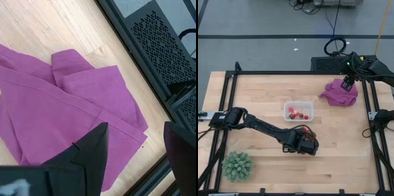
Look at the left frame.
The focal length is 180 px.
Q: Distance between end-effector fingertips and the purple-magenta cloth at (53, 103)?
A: 15.8 cm
